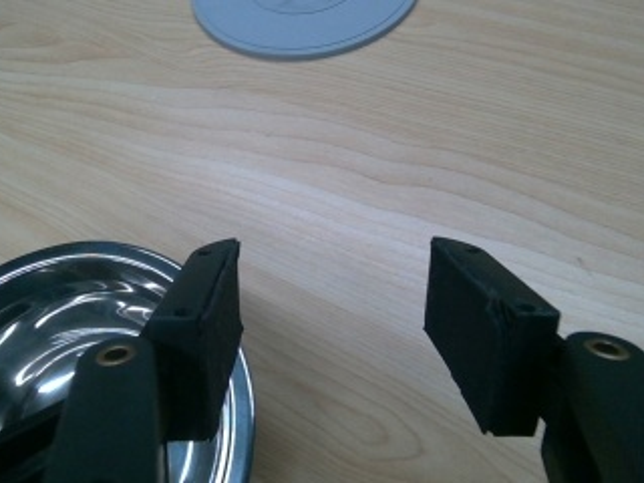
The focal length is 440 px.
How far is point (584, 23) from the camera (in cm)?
26.4
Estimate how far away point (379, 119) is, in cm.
24.3
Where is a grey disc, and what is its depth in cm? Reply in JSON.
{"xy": [276, 29], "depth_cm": 27.9}
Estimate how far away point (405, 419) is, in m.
0.171
